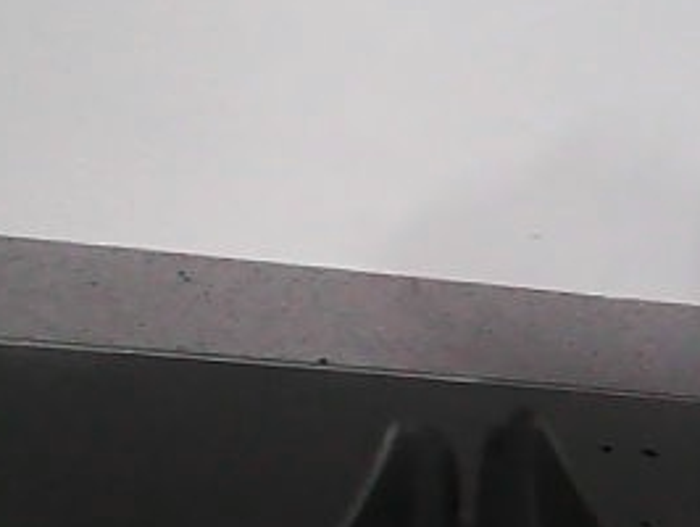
(1) how far the surface at (53, 61) from the surface at (398, 69)
Tell me briefly.
Solution: Around 13.8 centimetres, point to point.
(2) Let me check the distance from the surface at (85, 109) to the surface at (622, 304). Tell me briefly.
Solution: ~25.1 centimetres
(3) At what distance from the camera does the surface at (398, 69) appear? Tell me briefly.
Solution: Around 53.9 centimetres.
(4) How far is the surface at (653, 283) to the surface at (159, 75)? Tell me briefly.
Solution: About 24.3 centimetres, straight-line.
(5) i need the depth for the surface at (53, 61)
Tell me briefly.
Solution: 52.5 centimetres, roughly.
